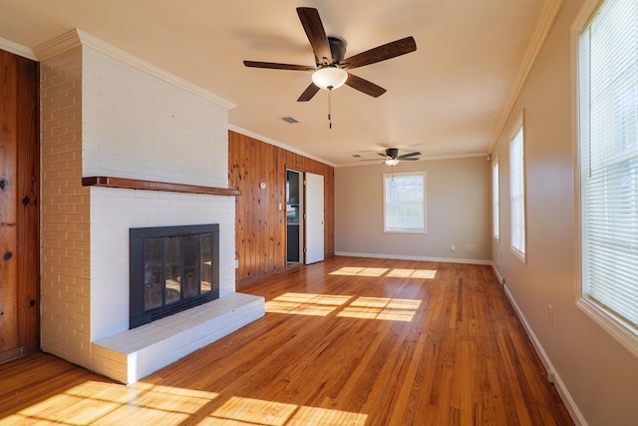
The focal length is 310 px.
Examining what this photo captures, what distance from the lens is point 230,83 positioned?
3.08 meters

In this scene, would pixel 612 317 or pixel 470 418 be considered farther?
pixel 470 418

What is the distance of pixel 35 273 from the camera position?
99.6 inches

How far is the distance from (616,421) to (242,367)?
2.11 metres

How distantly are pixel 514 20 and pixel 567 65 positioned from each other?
569 millimetres

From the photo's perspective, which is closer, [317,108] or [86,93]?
[86,93]

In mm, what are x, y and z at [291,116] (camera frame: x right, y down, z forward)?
(-368, -1296, 4113)

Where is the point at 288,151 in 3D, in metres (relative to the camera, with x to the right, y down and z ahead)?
(-0.60, -1.22, 6.08)

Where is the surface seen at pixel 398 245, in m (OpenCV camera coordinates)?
(1.93, 0.80, 7.48)

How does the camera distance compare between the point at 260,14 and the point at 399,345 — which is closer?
the point at 260,14

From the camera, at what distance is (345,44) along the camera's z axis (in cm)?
235

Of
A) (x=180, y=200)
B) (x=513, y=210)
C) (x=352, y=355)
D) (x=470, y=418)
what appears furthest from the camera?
(x=513, y=210)

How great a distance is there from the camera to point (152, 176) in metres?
2.77

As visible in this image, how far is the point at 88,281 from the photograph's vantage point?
229cm

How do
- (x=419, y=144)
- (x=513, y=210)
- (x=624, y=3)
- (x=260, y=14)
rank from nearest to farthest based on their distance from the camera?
(x=624, y=3), (x=260, y=14), (x=513, y=210), (x=419, y=144)

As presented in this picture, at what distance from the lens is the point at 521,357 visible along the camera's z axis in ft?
7.96

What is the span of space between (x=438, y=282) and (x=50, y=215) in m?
4.96

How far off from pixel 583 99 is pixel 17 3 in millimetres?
3401

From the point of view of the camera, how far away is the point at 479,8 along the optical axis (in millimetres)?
1978

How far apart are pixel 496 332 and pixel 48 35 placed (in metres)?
4.51

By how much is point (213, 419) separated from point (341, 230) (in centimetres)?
656

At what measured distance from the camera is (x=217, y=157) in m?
3.51

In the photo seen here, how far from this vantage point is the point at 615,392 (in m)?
1.29
